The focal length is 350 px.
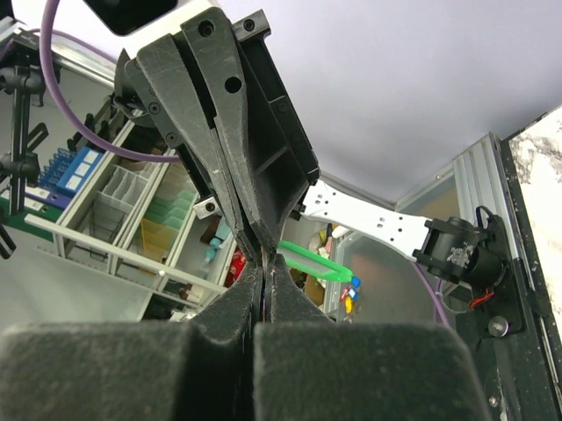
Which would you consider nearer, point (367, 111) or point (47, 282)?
point (367, 111)

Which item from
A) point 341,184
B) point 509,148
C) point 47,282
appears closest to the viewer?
point 509,148

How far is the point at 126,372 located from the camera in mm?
31

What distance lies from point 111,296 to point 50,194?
0.809 meters

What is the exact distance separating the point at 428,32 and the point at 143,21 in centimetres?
51.5

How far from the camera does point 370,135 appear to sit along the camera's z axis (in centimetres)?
74.0

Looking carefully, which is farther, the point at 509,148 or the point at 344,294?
the point at 344,294

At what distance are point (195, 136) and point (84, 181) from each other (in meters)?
2.208

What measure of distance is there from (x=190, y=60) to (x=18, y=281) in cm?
260.7

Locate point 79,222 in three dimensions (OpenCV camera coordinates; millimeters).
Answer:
(-1202, 59, 2015)

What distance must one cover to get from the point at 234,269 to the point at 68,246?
1013 millimetres

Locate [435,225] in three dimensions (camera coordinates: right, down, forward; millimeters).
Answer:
(218, 19, 493)

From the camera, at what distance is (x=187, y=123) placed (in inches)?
6.13

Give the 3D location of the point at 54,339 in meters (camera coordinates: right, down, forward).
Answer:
(-0.022, 0.012, 0.033)

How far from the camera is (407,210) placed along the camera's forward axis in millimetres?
843

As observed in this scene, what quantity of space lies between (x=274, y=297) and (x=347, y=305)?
846mm

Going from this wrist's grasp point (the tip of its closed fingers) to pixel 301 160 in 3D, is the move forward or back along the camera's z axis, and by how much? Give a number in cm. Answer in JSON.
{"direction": "forward", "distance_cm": 4.1}

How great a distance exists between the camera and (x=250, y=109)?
0.176 meters

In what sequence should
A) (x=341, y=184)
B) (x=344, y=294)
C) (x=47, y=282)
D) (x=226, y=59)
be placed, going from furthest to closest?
(x=47, y=282)
(x=344, y=294)
(x=341, y=184)
(x=226, y=59)

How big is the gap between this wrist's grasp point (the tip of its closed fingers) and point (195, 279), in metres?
1.951

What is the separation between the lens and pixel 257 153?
0.165 meters

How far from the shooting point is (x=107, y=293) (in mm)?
2332

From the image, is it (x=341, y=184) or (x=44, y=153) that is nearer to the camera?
(x=341, y=184)

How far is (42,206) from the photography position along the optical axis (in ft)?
6.171

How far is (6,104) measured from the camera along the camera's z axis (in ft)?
7.790

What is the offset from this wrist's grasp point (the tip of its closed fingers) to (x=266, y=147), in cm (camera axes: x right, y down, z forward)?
(-0.3, -5.2, 2.6)

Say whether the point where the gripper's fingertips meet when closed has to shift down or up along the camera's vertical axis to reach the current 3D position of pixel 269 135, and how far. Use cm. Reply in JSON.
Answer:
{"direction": "up", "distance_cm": 5.9}
